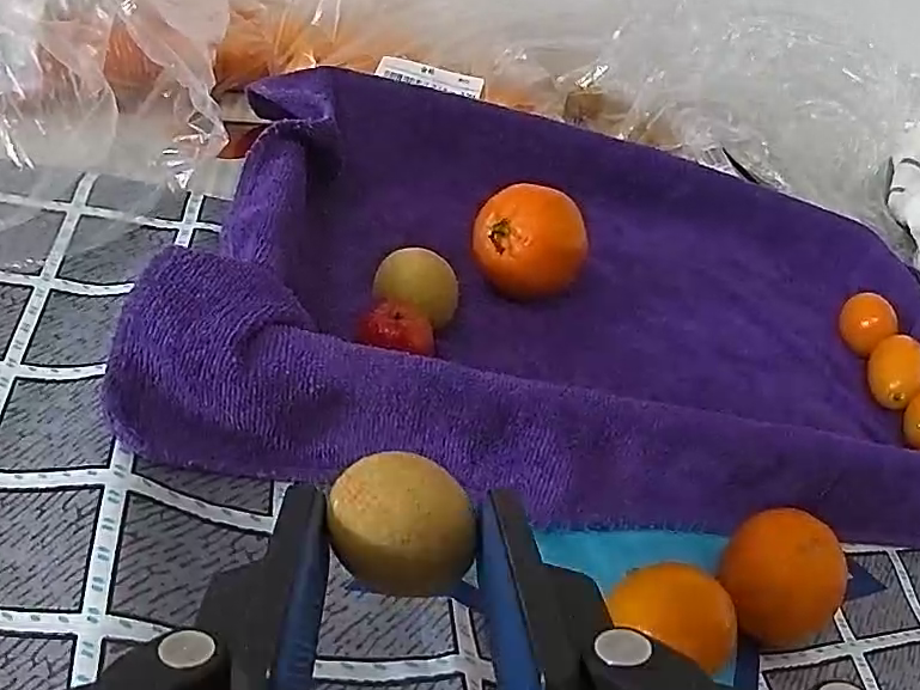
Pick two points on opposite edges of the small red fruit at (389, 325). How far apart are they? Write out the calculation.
Actual size: about 2.2 cm
Edge pixels: (360, 319), (434, 335)
Size in the image = sqrt((434 - 360)^2 + (335 - 319)^2) = 76 px
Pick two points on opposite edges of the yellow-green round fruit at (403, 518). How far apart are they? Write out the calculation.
Actual size: about 2.4 cm
Edge pixels: (403, 452), (403, 597)
Size in the image = 597 - 452 = 145 px
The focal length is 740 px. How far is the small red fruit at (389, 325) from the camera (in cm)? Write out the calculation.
Depth = focal length * actual size / size in the image = 740 * 2.2 / 76 = 21.4 cm
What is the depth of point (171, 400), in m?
0.170
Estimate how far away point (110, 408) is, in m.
0.171
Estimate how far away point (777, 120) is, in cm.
43.2
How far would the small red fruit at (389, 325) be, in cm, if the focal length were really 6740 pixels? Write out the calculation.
Depth = focal length * actual size / size in the image = 6740 * 2.2 / 76 = 195.1 cm
